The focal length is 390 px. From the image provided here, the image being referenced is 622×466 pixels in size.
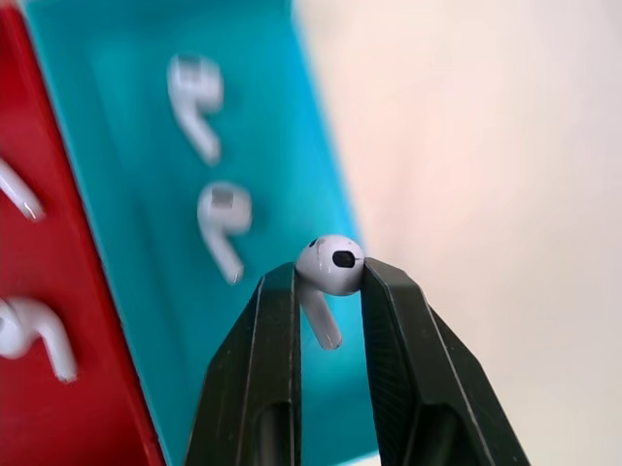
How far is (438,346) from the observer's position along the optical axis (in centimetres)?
6.5

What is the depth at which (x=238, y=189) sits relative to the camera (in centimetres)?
17.6

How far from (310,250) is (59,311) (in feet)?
0.412

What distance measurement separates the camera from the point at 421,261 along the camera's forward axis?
188mm

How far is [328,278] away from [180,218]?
0.103m

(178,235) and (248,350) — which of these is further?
(178,235)

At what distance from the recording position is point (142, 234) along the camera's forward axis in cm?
16.9

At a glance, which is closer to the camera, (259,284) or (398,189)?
(259,284)

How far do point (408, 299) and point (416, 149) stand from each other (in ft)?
0.421

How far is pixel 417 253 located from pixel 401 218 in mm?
19

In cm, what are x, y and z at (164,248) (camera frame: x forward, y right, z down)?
(17.1, -6.3, 0.7)

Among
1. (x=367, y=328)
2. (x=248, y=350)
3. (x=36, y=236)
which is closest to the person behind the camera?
(x=248, y=350)

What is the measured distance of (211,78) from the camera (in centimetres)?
17.1

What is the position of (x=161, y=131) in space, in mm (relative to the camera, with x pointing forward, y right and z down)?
(173, -65, -46)

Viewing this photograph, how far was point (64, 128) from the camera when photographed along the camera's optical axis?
143 millimetres

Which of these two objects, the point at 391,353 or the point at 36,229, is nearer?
the point at 391,353

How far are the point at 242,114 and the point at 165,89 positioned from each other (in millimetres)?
36

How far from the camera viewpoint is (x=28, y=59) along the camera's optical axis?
143 mm

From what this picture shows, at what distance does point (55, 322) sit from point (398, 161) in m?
0.167

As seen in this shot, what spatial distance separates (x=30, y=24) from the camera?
0.138 meters

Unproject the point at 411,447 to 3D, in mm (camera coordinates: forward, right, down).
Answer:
(63, 18, 36)

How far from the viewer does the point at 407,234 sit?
0.186m

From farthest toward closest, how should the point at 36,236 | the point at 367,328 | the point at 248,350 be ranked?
1. the point at 36,236
2. the point at 367,328
3. the point at 248,350
